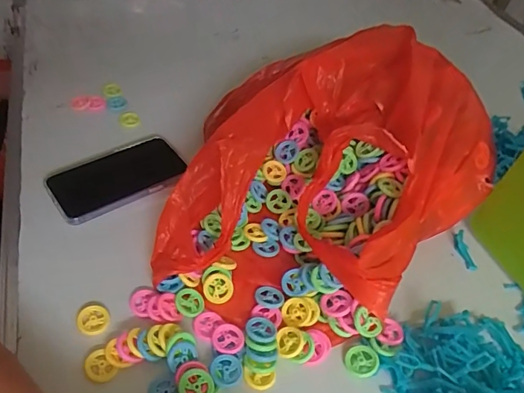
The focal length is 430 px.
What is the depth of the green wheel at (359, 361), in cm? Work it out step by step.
Edge pixels: (343, 360), (379, 360)
Physical size parallel to the image plane ≈ 3.3 cm
Apparent size = 379 - 343 = 36 px
Distance = focal length × physical size / apparent size = 430 × 3.3 / 36 = 39.4 cm
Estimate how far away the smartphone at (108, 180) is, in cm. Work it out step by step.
Edge pixels: (55, 203), (178, 154)
Physical size parallel to the image plane ≈ 15.8 cm
Apparent size = √((178 - 55)² + (203 - 154)²) = 132 px
Distance = focal length × physical size / apparent size = 430 × 15.8 / 132 = 51.5 cm
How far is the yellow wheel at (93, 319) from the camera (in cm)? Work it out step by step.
Edge pixels: (76, 319), (110, 319)
Physical size parallel to the image plane ≈ 3.2 cm
Apparent size = 110 - 76 = 34 px
Distance = focal length × physical size / apparent size = 430 × 3.2 / 34 = 40.5 cm
